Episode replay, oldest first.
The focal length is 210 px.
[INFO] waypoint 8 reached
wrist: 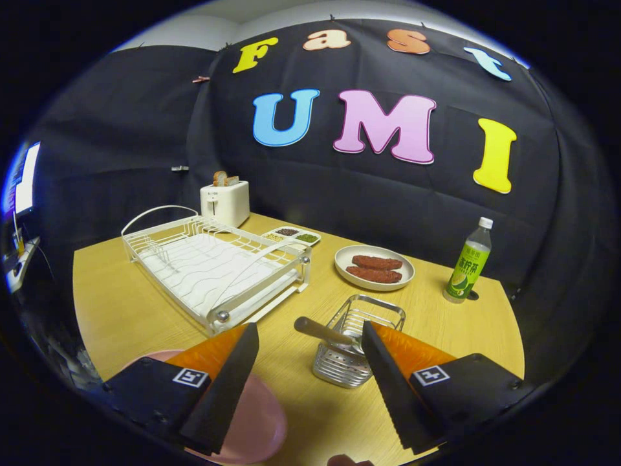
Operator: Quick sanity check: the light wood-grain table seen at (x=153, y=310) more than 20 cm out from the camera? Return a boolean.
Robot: true
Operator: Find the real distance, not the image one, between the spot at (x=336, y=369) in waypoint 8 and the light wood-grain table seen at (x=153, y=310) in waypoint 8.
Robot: 31.9 cm
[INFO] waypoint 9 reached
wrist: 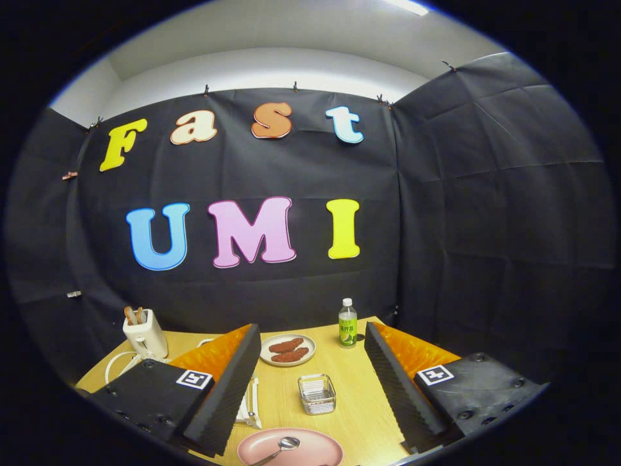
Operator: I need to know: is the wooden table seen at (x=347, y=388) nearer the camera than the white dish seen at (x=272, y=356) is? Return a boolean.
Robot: true
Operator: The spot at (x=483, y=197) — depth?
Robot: Its depth is about 61.8 cm.
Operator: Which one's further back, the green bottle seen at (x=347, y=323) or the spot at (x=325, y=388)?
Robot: The more distant is the green bottle seen at (x=347, y=323).
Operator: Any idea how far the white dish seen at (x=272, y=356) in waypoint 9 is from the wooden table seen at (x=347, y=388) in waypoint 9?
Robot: Around 28.0 cm, point to point.
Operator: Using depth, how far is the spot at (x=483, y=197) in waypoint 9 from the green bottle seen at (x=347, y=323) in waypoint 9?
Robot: 75.2 cm
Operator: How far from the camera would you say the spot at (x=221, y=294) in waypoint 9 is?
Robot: The spot at (x=221, y=294) in waypoint 9 sits about 78.8 cm away.
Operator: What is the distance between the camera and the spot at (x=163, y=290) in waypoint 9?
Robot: The spot at (x=163, y=290) in waypoint 9 sits about 71.9 cm away.
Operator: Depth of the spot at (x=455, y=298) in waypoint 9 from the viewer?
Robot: I'd estimate 73.5 cm.
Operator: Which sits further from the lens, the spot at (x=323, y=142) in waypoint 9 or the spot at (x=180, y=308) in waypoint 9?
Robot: The spot at (x=323, y=142) in waypoint 9 sits farther back.
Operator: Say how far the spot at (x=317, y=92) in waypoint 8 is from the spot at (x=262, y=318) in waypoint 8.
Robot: They're about 85.1 cm apart.
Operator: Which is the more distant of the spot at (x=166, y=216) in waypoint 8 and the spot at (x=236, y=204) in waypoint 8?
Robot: That's the spot at (x=166, y=216) in waypoint 8.
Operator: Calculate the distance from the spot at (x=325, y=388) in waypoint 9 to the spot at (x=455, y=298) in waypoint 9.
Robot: approx 71.5 cm
